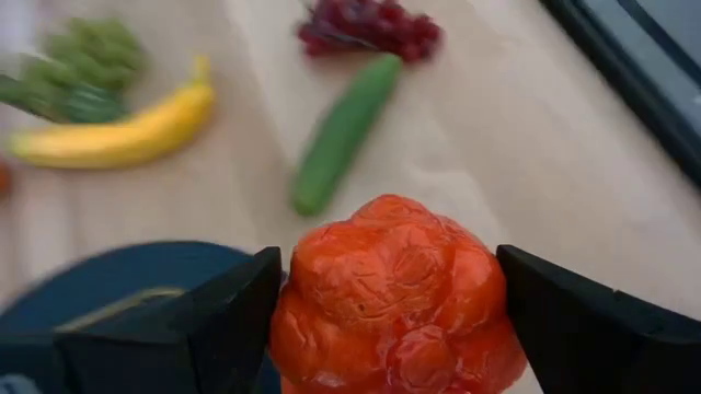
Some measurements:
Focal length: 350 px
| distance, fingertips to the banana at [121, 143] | 0.287 meters |
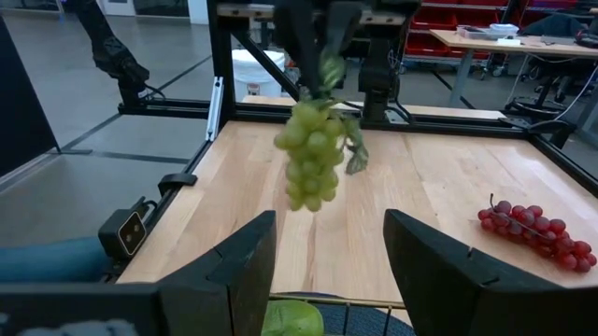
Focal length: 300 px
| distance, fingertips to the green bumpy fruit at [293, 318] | 0.096 meters |
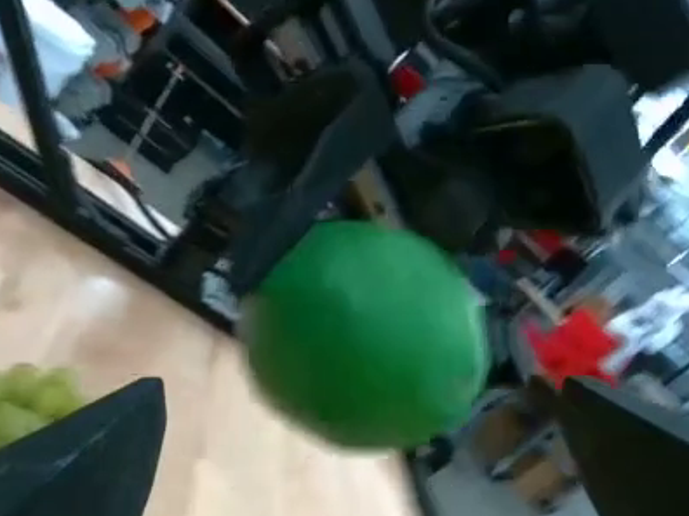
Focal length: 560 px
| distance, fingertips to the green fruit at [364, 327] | 0.038 meters |
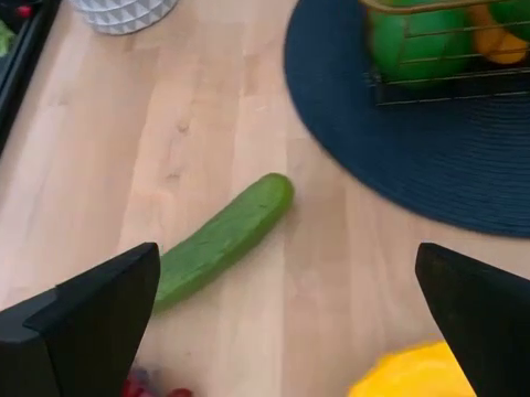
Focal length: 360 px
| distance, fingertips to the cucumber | 0.142 meters |
